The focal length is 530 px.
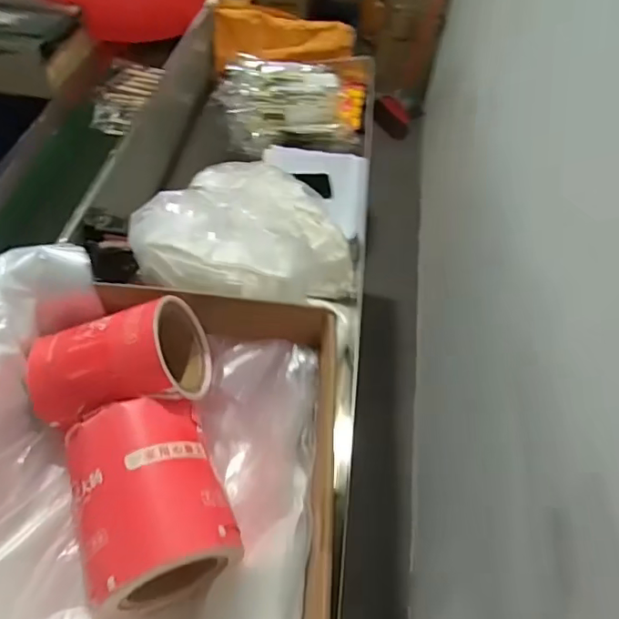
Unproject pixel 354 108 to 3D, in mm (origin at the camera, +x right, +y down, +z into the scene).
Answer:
(113, -503, 1327)

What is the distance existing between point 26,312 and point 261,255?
27.6cm

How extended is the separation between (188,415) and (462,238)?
1.355 metres

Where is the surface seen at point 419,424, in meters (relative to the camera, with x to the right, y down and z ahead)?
(0.348, 0.366, 1.679)

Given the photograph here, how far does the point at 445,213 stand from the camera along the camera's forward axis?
180.9 cm

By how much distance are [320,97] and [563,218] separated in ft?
2.133

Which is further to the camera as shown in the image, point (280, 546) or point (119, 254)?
point (119, 254)

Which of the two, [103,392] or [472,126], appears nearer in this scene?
[103,392]

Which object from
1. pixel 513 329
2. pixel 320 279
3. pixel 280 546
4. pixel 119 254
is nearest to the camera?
pixel 280 546

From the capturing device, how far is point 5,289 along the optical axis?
20.20 inches

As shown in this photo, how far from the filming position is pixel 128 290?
56.7 centimetres

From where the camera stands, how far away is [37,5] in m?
1.609

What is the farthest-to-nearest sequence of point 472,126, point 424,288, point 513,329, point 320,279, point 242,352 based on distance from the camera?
point 424,288, point 472,126, point 513,329, point 320,279, point 242,352

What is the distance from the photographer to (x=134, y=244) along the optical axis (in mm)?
627

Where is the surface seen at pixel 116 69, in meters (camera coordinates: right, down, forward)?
(-0.586, -0.726, 1.601)

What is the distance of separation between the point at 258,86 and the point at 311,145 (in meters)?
0.202

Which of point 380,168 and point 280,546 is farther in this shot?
point 380,168

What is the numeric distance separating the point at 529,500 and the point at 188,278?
56.5cm

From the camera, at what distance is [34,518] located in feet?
1.547

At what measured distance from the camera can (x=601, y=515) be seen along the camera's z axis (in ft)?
1.909

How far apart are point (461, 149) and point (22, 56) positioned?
1.370m

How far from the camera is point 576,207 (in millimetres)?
991

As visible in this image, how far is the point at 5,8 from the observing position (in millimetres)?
1555
